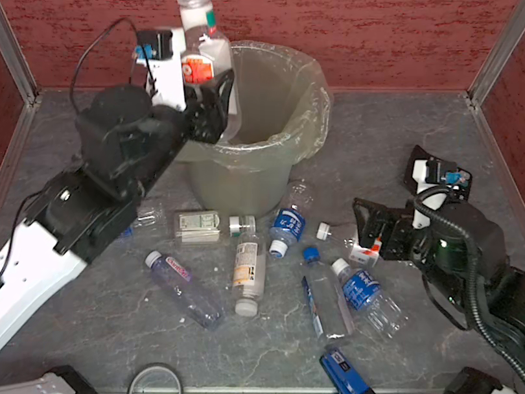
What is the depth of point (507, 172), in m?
1.146
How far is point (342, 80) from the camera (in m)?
1.244
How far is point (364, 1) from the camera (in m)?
1.053
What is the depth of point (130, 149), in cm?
45.1
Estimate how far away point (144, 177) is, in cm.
49.3
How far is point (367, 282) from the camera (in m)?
0.849
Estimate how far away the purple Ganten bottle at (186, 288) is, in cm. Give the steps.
Endpoints: (149, 251), (222, 325)
Actual size ≈ 19.5 cm
Apparent size = √((222 - 149)² + (325 - 251)²) = 104 px
Focal length ≈ 470 px
Depth = focal length · actual size / apparent size = 470 · 19.5 / 104 = 88.1 cm
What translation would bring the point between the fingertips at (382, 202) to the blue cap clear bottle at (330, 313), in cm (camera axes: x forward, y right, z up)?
14.4, -5.0, -22.6
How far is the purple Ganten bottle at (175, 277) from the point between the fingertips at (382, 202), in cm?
40.3
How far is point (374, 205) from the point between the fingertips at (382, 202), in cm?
9.4
